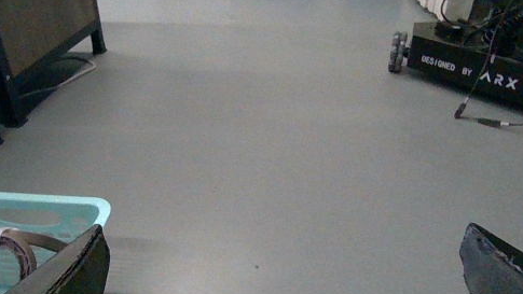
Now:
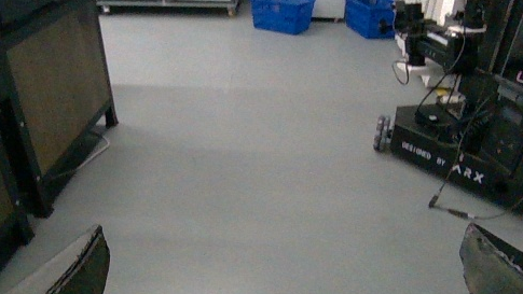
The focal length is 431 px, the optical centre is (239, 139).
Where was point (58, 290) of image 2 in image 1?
on the gripper
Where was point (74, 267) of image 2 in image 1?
on the gripper
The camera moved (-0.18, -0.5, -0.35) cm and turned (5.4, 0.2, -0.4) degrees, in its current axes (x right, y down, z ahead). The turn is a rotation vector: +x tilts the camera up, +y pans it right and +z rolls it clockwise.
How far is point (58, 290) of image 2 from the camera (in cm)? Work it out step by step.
In image 1: it moves with the camera, so can't triangulate
Estimated depth ≈ 7.7 cm
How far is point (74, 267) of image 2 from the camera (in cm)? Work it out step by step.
In image 1: it moves with the camera, so can't triangulate
Estimated depth ≈ 8.3 cm
